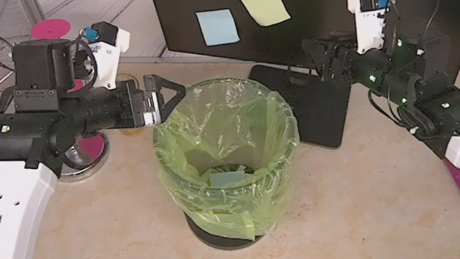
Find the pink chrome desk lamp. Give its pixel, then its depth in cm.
(92, 150), 105.5 cm
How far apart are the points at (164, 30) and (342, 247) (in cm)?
57.7
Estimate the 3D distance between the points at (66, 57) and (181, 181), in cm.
25.5
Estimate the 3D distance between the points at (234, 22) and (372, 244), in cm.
51.5
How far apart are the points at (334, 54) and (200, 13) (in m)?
0.362
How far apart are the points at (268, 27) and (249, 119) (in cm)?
18.5
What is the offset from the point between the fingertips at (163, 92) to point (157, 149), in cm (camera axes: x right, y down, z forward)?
-1.4, 9.2, 2.6
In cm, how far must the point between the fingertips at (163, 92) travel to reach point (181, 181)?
13.9
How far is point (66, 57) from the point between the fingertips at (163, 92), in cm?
18.5
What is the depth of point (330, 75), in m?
0.695
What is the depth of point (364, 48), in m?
0.673
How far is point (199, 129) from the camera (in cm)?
83.6
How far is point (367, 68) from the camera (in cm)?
66.6
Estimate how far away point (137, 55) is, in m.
1.271
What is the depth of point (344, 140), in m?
1.067
